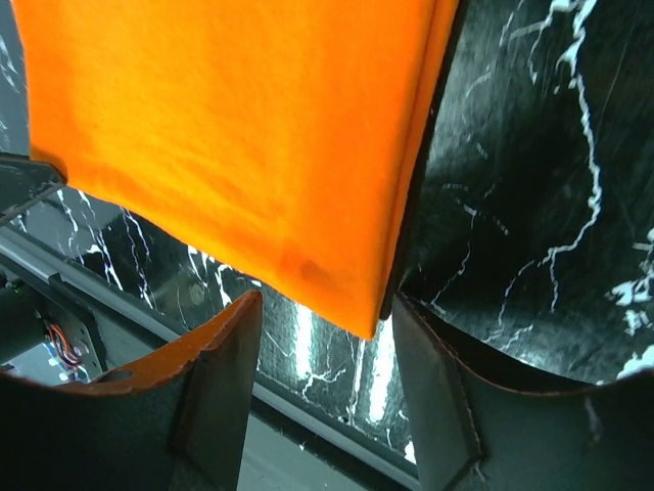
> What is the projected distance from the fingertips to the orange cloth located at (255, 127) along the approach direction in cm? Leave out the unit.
4.3
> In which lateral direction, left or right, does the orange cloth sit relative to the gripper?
left
